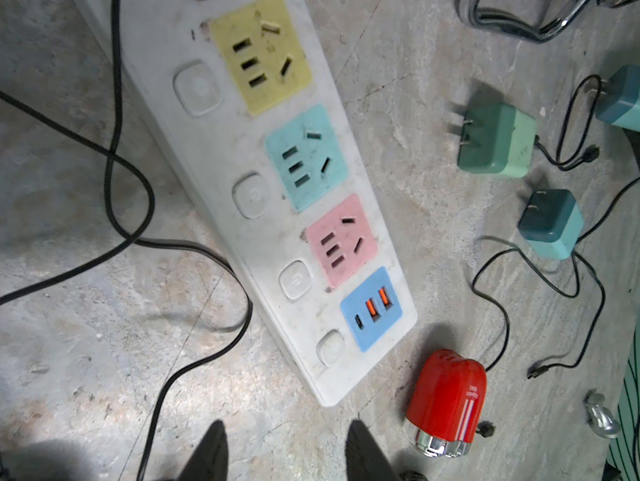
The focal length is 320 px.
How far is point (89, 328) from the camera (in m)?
0.141
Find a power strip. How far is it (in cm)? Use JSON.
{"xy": [228, 73], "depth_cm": 12.2}
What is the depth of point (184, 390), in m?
0.165
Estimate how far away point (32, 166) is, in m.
0.124
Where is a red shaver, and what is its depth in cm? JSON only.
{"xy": [446, 404], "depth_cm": 22.1}
